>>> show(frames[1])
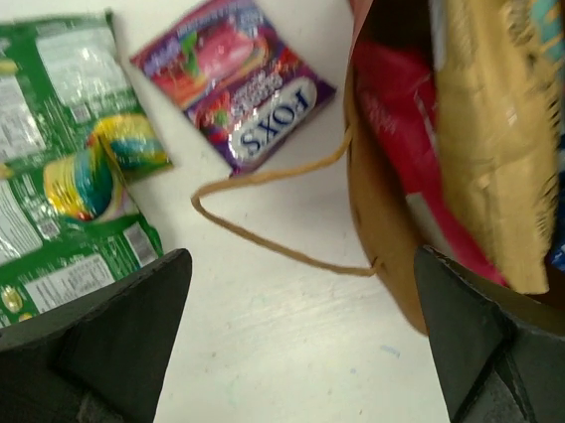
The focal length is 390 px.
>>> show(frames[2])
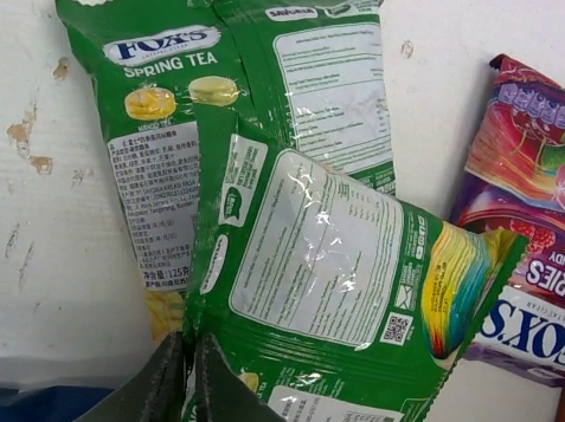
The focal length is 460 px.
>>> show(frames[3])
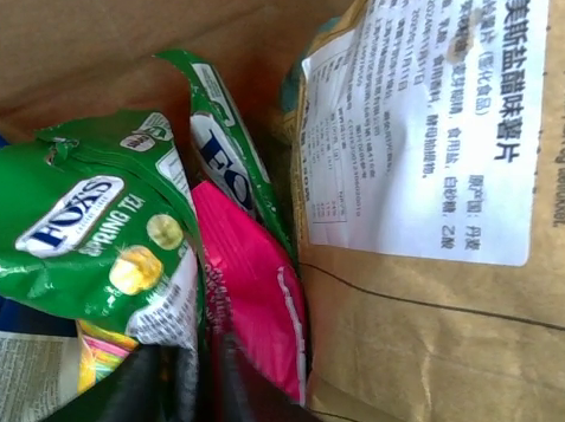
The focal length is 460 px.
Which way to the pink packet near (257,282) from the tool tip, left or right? right
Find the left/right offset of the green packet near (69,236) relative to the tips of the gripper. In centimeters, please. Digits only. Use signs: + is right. -2.7
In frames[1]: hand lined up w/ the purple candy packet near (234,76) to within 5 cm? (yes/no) no
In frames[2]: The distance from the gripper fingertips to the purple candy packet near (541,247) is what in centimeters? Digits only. 18.4
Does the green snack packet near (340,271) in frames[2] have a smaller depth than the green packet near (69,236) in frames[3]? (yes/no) no
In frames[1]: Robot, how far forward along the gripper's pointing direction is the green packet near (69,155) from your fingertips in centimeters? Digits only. 14.3
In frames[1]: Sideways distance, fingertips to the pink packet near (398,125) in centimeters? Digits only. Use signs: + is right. 5.7
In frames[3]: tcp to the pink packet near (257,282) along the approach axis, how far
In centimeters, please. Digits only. 1.1
